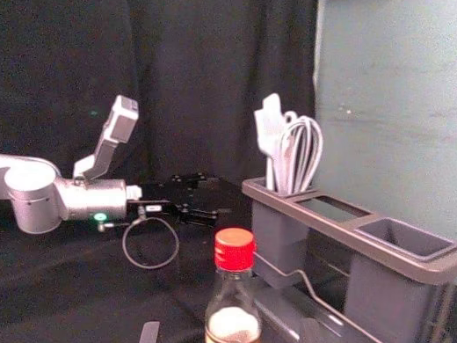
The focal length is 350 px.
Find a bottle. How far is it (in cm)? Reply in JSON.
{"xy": [234, 325], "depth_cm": 26.2}
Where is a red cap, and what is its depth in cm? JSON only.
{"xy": [235, 246], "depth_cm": 25.1}
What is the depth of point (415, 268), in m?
0.244
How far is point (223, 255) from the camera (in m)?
0.256
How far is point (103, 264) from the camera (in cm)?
55.2
